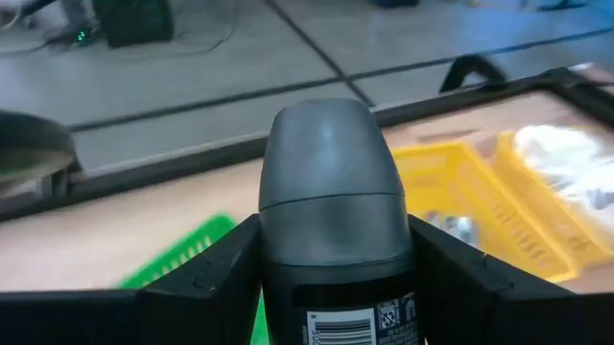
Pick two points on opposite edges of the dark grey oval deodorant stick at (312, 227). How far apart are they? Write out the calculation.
Actual size ≈ 4.2 cm
Edge pixels: (261, 232), (407, 218)
Size in the image = √((407 - 261)² + (232 - 218)²) = 147 px
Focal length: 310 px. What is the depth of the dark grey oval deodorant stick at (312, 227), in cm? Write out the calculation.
Depth = focal length · actual size / size in the image = 310 · 4.2 / 147 = 8.9 cm
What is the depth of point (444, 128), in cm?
44.6
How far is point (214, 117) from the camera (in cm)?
177.8
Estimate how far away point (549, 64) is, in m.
2.621
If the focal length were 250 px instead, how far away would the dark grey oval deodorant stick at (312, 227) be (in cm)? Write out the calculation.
Depth = focal length · actual size / size in the image = 250 · 4.2 / 147 = 7.1 cm
